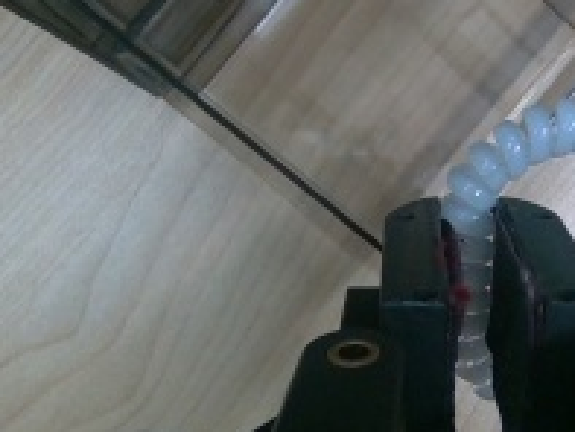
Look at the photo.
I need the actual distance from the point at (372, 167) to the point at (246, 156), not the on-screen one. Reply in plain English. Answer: Estimated: 37 mm.
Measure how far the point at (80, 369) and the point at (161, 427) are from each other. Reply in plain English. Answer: Close to 29 mm.
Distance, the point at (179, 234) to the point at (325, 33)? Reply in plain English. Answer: Roughly 73 mm.
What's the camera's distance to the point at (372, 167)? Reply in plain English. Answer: Around 184 mm.
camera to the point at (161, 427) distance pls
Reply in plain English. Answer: About 194 mm from the camera.
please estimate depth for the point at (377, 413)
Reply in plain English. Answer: I'd estimate 63 mm.
